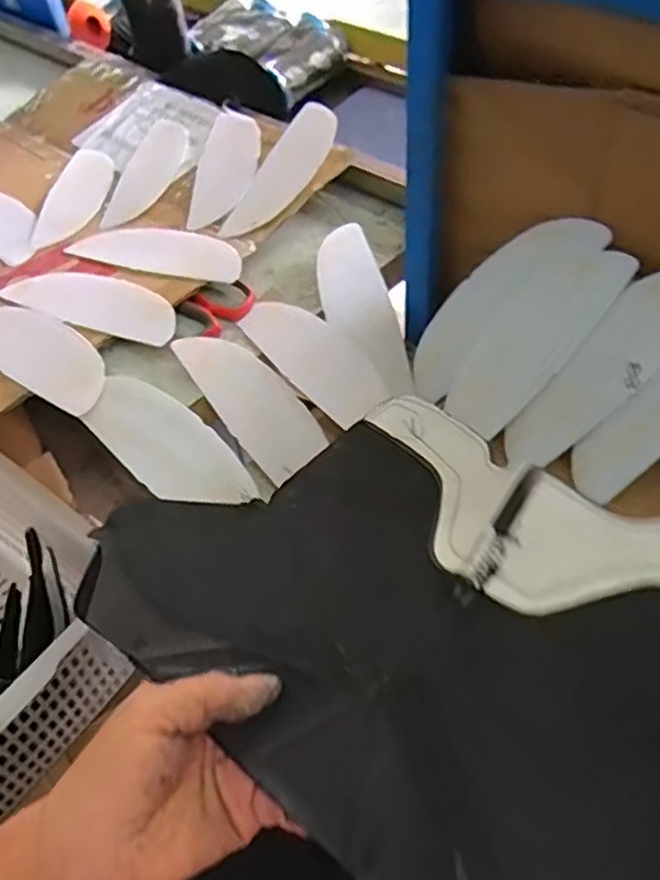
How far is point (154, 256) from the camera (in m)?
0.730
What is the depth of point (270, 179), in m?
0.782
